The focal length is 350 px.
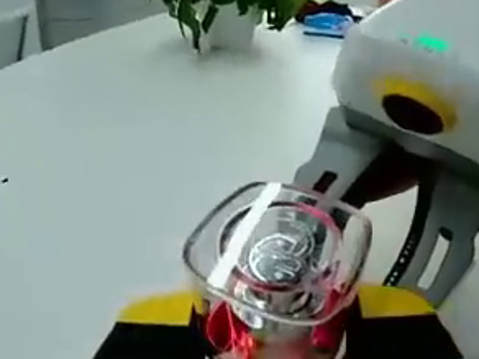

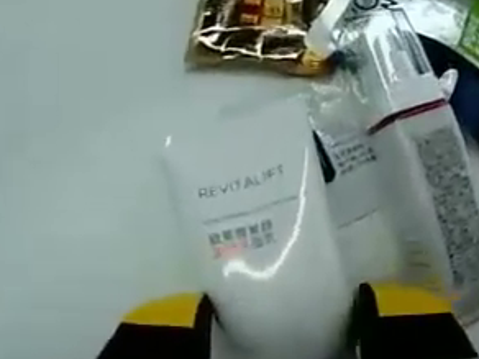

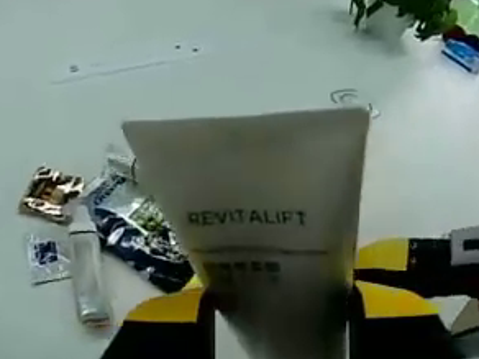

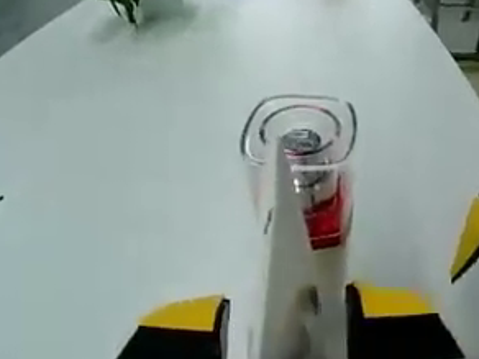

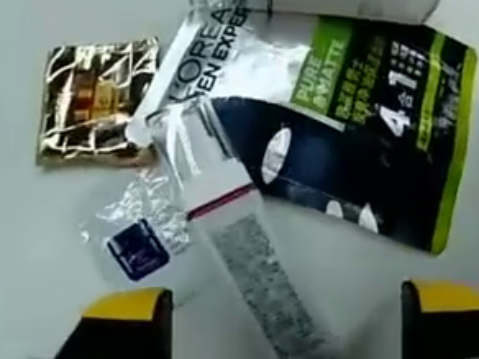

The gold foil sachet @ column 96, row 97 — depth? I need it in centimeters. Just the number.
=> 15.5
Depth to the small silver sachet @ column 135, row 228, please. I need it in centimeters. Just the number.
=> 14.8
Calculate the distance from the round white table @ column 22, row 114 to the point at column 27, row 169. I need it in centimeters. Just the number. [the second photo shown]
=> 3.0
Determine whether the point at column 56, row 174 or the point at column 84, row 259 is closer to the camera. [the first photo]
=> point at column 84, row 259
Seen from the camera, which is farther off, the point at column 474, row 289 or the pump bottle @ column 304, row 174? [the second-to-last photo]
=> point at column 474, row 289
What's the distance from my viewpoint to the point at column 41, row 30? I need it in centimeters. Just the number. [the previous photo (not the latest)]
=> 99.1
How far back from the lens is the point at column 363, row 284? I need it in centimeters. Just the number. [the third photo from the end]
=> 10.4
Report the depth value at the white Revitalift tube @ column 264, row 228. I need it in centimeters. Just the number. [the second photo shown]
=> 11.7
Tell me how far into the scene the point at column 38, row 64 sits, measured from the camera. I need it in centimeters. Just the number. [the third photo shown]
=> 49.3
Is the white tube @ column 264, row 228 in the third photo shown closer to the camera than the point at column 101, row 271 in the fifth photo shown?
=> Yes.
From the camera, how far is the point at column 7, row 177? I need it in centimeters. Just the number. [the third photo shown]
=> 34.1
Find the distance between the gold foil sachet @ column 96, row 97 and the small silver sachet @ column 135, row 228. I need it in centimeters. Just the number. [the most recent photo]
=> 6.5
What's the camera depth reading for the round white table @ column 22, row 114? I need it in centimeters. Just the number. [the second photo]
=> 15.3
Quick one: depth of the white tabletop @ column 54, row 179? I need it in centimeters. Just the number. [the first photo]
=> 37.8
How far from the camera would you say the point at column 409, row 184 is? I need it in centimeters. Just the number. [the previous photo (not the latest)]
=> 29.4
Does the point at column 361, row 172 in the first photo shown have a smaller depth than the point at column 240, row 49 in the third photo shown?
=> Yes.
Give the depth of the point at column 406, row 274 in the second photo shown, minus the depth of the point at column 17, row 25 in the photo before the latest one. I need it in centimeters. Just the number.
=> -229.6
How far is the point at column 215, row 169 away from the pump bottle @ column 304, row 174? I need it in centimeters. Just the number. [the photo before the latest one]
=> 24.5
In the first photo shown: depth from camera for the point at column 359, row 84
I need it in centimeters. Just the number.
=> 10.7
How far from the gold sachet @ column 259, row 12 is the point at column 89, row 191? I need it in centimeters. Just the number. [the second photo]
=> 11.0
